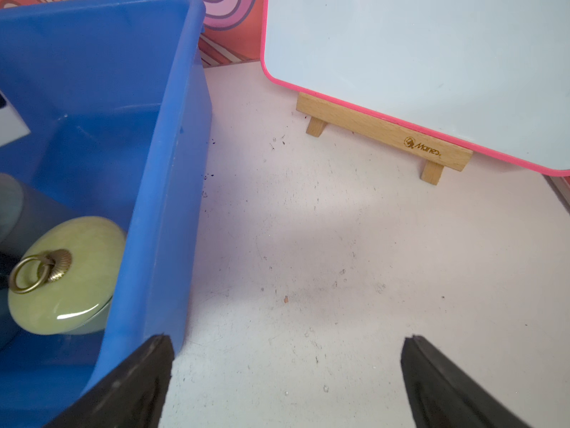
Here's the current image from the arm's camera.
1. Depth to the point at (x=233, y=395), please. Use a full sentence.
Seen from the camera, the point at (x=233, y=395) lies at a depth of 21.1 centimeters.
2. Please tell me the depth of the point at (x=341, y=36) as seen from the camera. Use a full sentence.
Along the camera's viewing axis, the point at (x=341, y=36) is 25.0 centimeters out.
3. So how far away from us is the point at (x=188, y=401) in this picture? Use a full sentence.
The z-distance from the camera to the point at (x=188, y=401) is 21.2 centimeters.
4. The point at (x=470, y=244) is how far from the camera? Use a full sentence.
The point at (x=470, y=244) lies at roughly 25.0 centimeters from the camera.
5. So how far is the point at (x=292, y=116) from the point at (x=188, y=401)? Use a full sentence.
Measured point to point, the point at (x=292, y=116) and the point at (x=188, y=401) are 33.5 centimeters apart.
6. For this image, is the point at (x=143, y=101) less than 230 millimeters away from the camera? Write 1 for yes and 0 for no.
0
